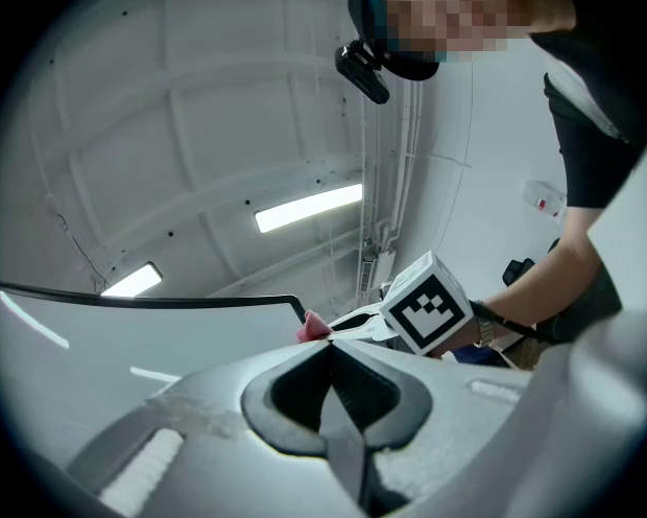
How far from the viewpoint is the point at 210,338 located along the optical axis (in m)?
0.17

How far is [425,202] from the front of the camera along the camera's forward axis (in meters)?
2.22

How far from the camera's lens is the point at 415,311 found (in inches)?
4.87

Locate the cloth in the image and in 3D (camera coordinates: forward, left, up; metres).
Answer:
(313, 326), at (0.210, 0.014, -0.094)

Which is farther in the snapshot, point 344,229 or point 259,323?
point 344,229

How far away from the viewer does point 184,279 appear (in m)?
1.84

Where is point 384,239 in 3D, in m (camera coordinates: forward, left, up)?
(2.615, -1.049, 0.333)

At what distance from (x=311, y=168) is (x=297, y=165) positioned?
0.694 feet

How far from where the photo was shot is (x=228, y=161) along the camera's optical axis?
1.55 metres

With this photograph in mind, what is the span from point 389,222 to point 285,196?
1.66m

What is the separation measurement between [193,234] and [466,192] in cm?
363.2

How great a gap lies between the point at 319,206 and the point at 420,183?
1.82m

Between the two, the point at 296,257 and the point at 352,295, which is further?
the point at 352,295

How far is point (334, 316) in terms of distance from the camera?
3876 millimetres

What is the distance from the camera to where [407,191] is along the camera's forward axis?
2033 mm

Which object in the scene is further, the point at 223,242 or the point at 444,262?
the point at 444,262

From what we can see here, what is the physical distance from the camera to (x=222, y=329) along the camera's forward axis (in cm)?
19.1

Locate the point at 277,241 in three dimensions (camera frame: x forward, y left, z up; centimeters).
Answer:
(237.4, 71.2, 26.5)
